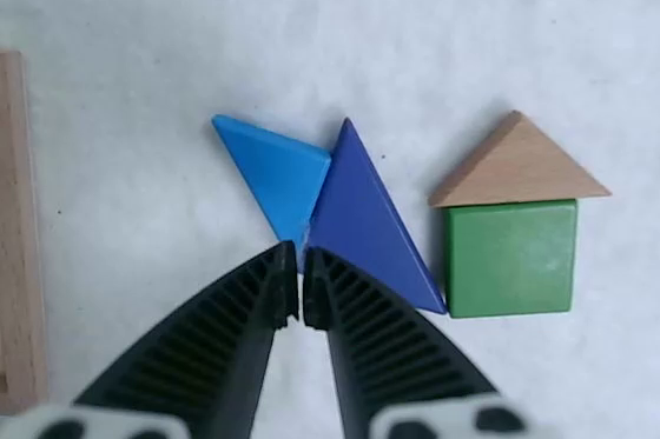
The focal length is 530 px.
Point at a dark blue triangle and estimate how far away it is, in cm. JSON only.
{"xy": [364, 221], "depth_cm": 14.7}
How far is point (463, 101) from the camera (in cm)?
14.5
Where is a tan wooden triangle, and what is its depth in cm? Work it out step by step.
Location: (517, 167)
Edges: (514, 111), (520, 201)
Size in the image = √((520 − 514)² + (201 − 111)²) = 90 px
Real size ≈ 2.4 cm
Depth = focal length × real size ÷ size in the image = 530 × 2.4 ÷ 90 = 14.1 cm
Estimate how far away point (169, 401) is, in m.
0.083
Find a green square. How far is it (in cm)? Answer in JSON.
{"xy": [512, 257], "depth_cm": 14.9}
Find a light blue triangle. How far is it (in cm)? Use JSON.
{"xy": [277, 167], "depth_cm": 14.3}
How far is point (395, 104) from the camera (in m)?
0.146
